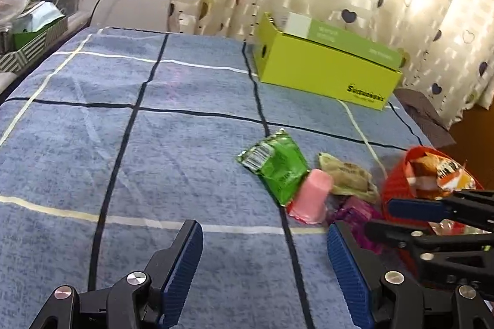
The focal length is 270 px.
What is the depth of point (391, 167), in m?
0.363
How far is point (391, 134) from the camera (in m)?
0.445
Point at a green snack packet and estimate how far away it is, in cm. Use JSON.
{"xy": [275, 158], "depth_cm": 26.8}
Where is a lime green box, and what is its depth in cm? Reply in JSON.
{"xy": [289, 61], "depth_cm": 41.8}
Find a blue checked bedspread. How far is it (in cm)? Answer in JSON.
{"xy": [119, 142], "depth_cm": 24.9}
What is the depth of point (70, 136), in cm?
23.1
